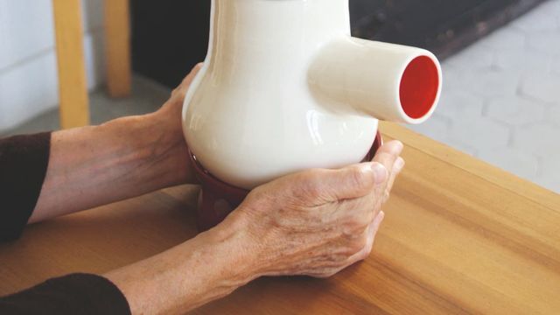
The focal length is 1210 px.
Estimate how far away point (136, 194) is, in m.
1.269
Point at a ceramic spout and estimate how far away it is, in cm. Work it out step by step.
Location: (378, 80)
Opposite edges: (311, 66), (439, 92)
Apparent size = √((439 − 311)² + (92 − 66)²) = 131 px
Actual size ≈ 11.5 cm
Distance from the camera = focal length × actual size ÷ apparent size = 1210 × 11.5 ÷ 131 = 106.2 cm
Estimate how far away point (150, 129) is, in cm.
126.1
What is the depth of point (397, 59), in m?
1.029
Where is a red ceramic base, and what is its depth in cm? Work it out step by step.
Location: (229, 194)
Opposite edges: (199, 203), (381, 143)
Apparent size = √((381 − 199)² + (203 − 143)²) = 192 px
Actual size ≈ 18.8 cm
Distance from the camera = focal length × actual size ÷ apparent size = 1210 × 18.8 ÷ 192 = 118.5 cm
